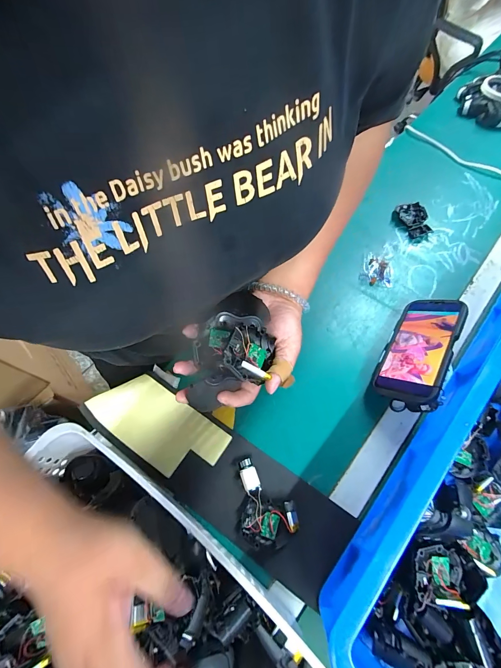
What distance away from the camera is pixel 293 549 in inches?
13.93

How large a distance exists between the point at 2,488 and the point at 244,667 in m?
0.281

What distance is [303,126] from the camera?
16.6cm

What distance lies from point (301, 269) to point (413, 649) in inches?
15.12

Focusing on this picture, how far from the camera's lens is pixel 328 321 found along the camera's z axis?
503mm

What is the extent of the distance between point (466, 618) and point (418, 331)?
323 mm

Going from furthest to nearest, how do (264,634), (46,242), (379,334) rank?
1. (379,334)
2. (264,634)
3. (46,242)

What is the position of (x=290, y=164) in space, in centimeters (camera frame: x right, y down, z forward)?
(2.3, -9.7, 17.3)

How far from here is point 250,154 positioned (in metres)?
0.162

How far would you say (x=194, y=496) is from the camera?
39.2 centimetres

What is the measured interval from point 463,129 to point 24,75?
3.090ft

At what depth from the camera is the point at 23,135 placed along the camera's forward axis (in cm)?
12.7

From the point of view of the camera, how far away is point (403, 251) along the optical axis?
56.1 centimetres

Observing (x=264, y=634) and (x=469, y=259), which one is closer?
(x=264, y=634)

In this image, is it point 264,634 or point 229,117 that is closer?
point 229,117

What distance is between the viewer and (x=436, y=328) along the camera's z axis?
426mm

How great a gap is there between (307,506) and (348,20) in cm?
44.2

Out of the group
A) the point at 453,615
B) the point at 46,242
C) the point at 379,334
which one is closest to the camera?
the point at 46,242

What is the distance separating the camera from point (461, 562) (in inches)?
12.57

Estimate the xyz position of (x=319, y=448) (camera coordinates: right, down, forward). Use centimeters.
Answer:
(9.6, 16.0, 41.9)

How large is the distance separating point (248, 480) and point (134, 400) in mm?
199

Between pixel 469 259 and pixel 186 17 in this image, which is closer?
pixel 186 17

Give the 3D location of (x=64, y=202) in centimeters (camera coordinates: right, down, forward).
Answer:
(-8.8, -6.2, 14.3)
